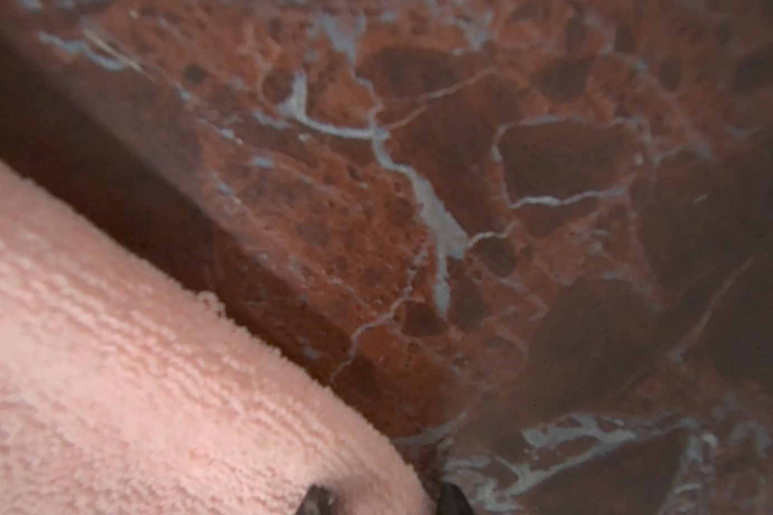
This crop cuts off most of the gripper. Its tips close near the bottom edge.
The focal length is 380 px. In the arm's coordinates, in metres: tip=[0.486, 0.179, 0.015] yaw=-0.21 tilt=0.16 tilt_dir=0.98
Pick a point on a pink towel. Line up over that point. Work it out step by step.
Pink towel: at (93, 444)
Spot straight below the gripper: (374, 502)
Error right in the image ≈ -0.062 m
Error up in the image ≈ 0.021 m
Image right, in the arm's axes = (cos(yaw), sin(yaw)) = (cos(-0.21), sin(-0.21)) = (0.978, -0.208)
Image up, in the arm's axes = (-sin(yaw), cos(yaw)) = (0.208, 0.978)
Move = error right · image right + error up · image up = -0.062 · (0.978, -0.208) + 0.021 · (0.208, 0.978) = (-0.056, 0.033) m
Target = tip + move = (0.486, 0.179) + (-0.056, 0.033) = (0.430, 0.212) m
Length of the move = √((-0.056)² + 0.033²) = 0.065 m
Lined up to begin with (within 0.02 m)? 0.065 ≥ 0.02, so no
